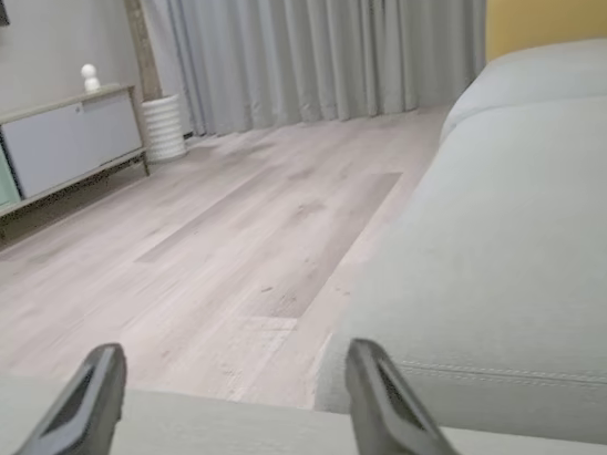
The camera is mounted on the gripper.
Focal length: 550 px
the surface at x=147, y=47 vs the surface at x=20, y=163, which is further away the surface at x=147, y=47
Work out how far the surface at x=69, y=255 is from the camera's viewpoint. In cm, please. 195 centimeters
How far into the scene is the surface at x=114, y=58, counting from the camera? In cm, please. 324 centimeters
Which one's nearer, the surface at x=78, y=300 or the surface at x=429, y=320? the surface at x=429, y=320
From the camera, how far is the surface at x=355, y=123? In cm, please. 343 centimeters
